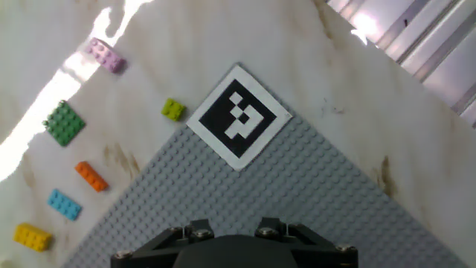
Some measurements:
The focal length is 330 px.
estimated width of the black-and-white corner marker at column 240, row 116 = 2.9 inches
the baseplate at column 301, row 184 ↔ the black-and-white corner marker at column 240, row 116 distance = 3.3 inches
